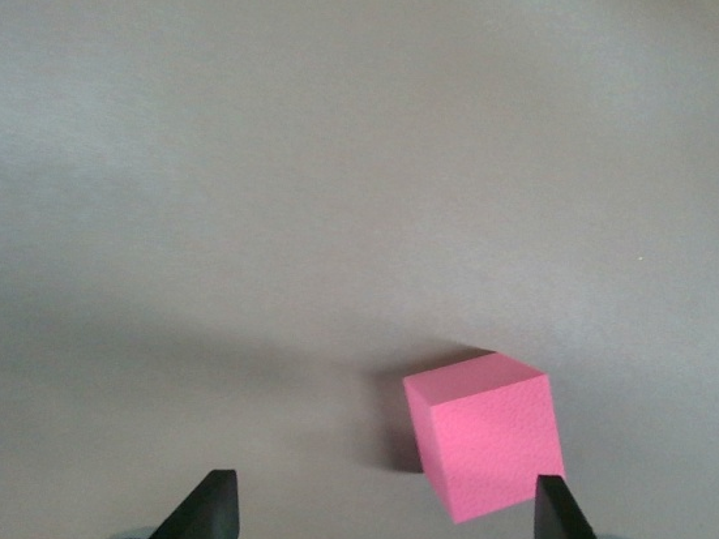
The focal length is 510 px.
The fingertips will meet the pink block after a gripper-frame move of 4.0 cm to the right, 0.9 cm up and 7.1 cm forward.
